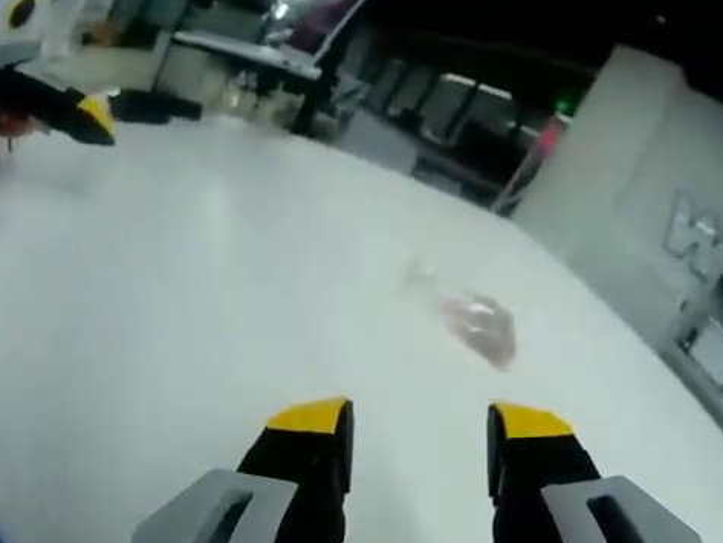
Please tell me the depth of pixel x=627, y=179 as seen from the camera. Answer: about 1755mm
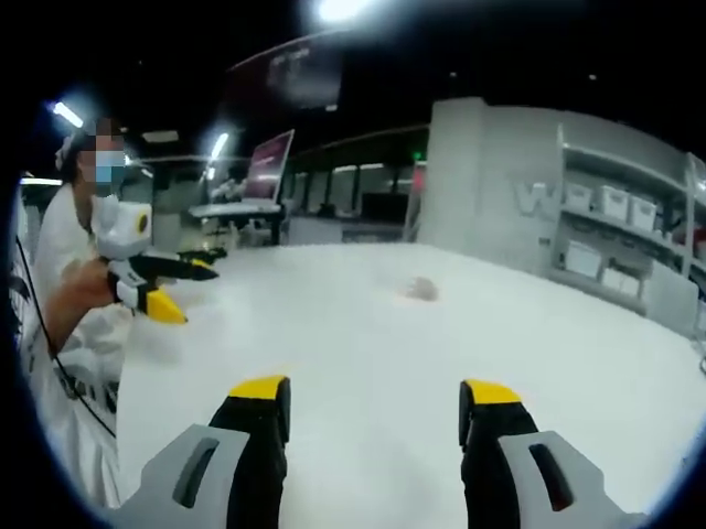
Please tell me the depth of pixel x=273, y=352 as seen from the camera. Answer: about 221mm
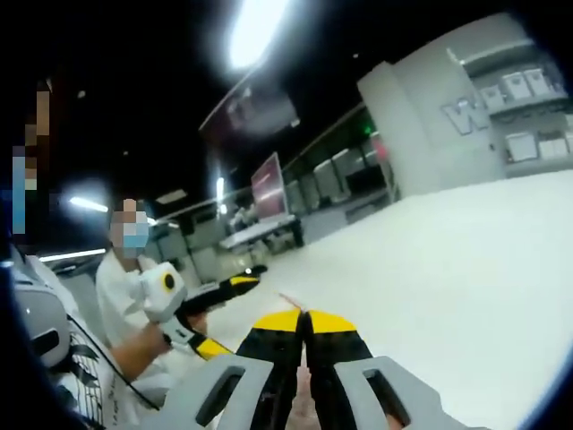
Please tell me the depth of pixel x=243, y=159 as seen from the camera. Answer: about 756mm
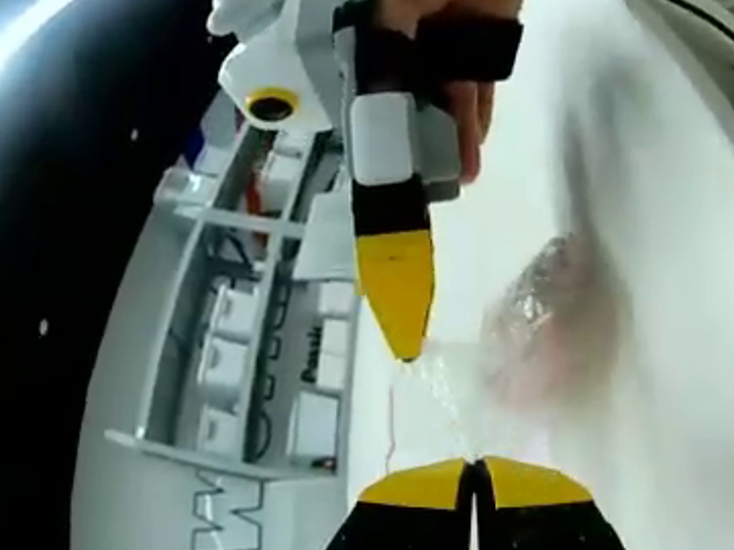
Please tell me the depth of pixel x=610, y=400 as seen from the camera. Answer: about 141mm
